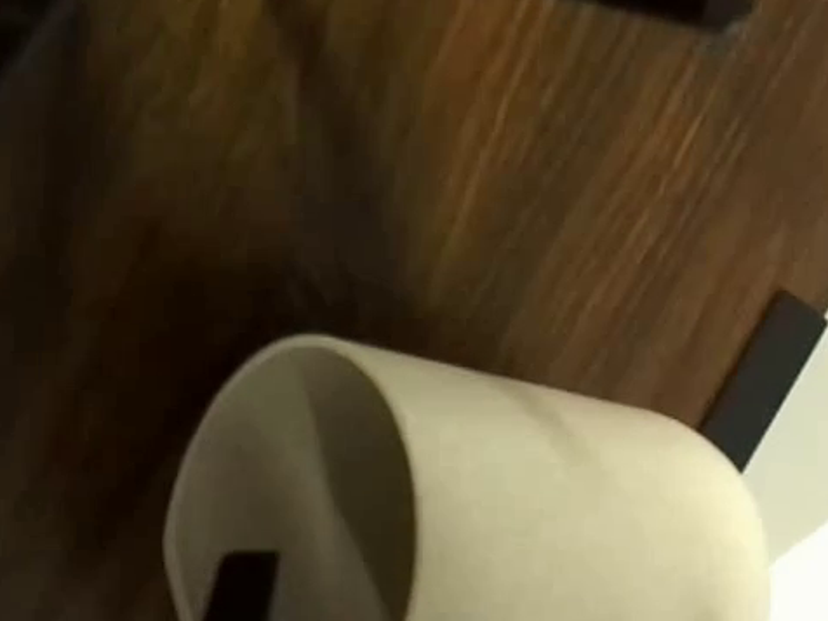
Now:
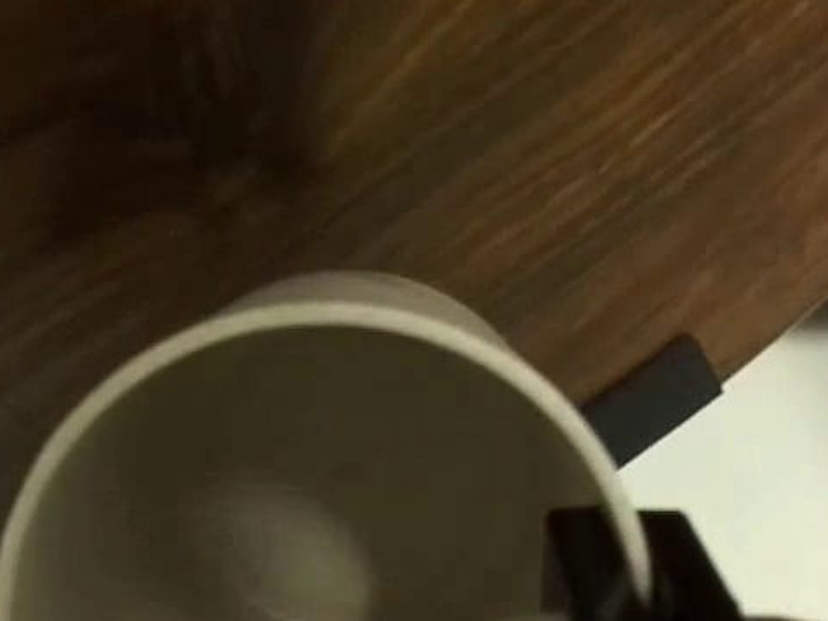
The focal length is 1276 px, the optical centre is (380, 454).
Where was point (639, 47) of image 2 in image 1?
[652, 81]
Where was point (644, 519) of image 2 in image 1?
moved
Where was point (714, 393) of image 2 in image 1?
[821, 326]
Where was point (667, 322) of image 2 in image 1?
[759, 290]
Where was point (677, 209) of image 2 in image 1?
[733, 194]
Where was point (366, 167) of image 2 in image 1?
[465, 298]
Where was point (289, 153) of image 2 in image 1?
[399, 321]
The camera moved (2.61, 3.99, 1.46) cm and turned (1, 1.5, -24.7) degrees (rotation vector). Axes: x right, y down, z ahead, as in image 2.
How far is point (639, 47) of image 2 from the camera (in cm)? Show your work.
In image 1: (652, 81)
Lens distortion: small
With the camera's turn undone = (652, 81) rotated by (-1, -1.5, 24.7) degrees = (742, 246)
Parallax in y = 246 - 47 = 199 px
Pixels from centre = 246 - 454 = -208 px
Depth = (focal length · move down - pixels from centre · move ahead) / parallax = (1276 · 3.99 - (-208) · 1.46) / 199 = (5091.24 - (-303.68)) / 199 = 5394.92 / 199 = 27.1 cm
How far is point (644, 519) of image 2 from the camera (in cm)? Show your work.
In image 1: it moved, so can't triangulate
Depth by eye ≈ 16.1 cm
